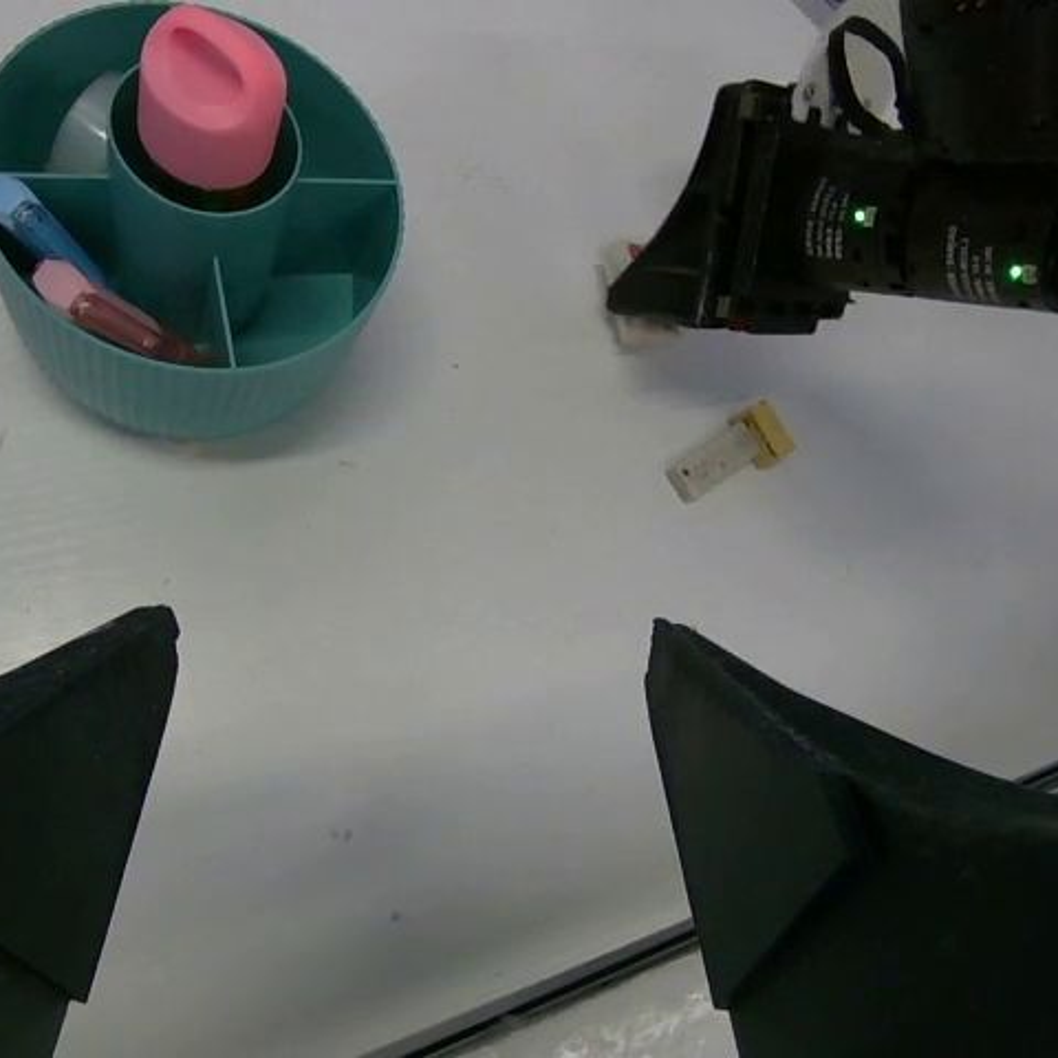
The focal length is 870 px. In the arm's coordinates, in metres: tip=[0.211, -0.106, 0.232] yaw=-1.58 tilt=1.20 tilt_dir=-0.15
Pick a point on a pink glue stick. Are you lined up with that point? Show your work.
Pink glue stick: pixel (210, 89)
Going straight down, the gripper lands at: (244, 726)
Error right in the picture ~ -0.042 m
Error up in the picture ~ 0.168 m
Picture right, in the arm's axes = (cos(yaw), sin(yaw)) = (cos(-1.58), sin(-1.58)) = (-0.009, -1.000)
Picture up, in the arm's axes = (-sin(yaw), cos(yaw)) = (1.000, -0.009)
Move = error right * picture right + error up * picture up = -0.042 * (-0.009, -1.000) + 0.168 * (1.000, -0.009) = (0.168, 0.040) m
Target = tip + move = (0.211, -0.106) + (0.168, 0.040) = (0.379, -0.066) m
Length of the move = sqrt(0.168**2 + 0.040**2) = 0.173 m
Lined up (within 0.02 m)? 0.173 >= 0.02, so no
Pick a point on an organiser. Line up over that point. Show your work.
Organiser: pixel (210, 397)
Going straight down, the gripper lands at: (244, 726)
Error right in the picture ~ -0.029 m
Error up in the picture ~ 0.107 m
Picture right, in the arm's axes = (cos(yaw), sin(yaw)) = (cos(-1.58), sin(-1.58)) = (-0.009, -1.000)
Picture up, in the arm's axes = (-sin(yaw), cos(yaw)) = (1.000, -0.009)
Move = error right * picture right + error up * picture up = -0.029 * (-0.009, -1.000) + 0.107 * (1.000, -0.009) = (0.107, 0.028) m
Target = tip + move = (0.211, -0.106) + (0.107, 0.028) = (0.318, -0.078) m
Length of the move = sqrt(0.107**2 + 0.028**2) = 0.111 m
Already lined up (within 0.02 m)? 0.111 >= 0.02, so no
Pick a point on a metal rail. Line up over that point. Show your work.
Metal rail: pixel (662, 959)
Going straight down, the gripper lands at: (244, 726)
Error right in the picture ~ 0.190 m
Error up in the picture ~ -0.097 m
Picture right, in the arm's axes = (cos(yaw), sin(yaw)) = (cos(-1.58), sin(-1.58)) = (-0.009, -1.000)
Picture up, in the arm's axes = (-sin(yaw), cos(yaw)) = (1.000, -0.009)
Move = error right * picture right + error up * picture up = 0.190 * (-0.009, -1.000) + (-0.097) * (1.000, -0.009) = (-0.099, -0.189) m
Target = tip + move = (0.211, -0.106) + (-0.099, -0.189) = (0.112, -0.295) m
Length of the move = sqrt((-0.099)**2 + (-0.189)**2) = 0.213 m
Already lined up (within 0.02 m)? 0.213 >= 0.02, so no
